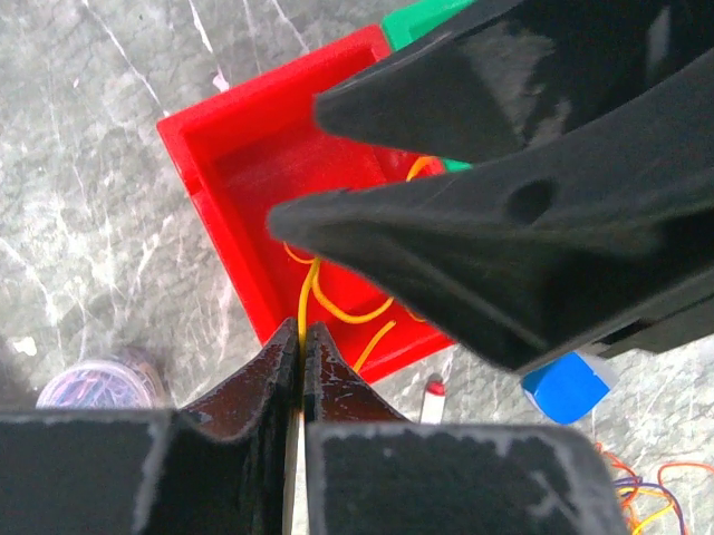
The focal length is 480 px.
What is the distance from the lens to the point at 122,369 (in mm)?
252

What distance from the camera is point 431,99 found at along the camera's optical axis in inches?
5.28

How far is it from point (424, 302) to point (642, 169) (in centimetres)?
6.9

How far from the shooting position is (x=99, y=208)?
292mm

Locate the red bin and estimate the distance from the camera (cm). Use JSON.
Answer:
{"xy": [245, 180], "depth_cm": 30.3}

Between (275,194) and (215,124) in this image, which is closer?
(215,124)

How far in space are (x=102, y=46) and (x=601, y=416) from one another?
418mm

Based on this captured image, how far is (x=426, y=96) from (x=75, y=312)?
0.870 feet

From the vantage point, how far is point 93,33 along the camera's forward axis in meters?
0.287

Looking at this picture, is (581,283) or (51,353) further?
(51,353)

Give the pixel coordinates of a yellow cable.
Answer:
(341, 313)

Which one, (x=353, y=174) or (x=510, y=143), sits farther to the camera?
(x=353, y=174)

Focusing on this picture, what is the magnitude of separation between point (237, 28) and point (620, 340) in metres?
0.287

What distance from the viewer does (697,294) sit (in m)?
0.076

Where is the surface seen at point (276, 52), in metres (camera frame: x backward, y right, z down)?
(-0.305, -0.052, -0.137)

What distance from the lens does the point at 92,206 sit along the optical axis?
0.292 metres

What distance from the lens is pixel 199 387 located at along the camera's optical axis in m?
0.308

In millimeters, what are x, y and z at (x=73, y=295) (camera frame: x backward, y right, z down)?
(-292, -180, 18)

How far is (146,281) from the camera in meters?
0.299
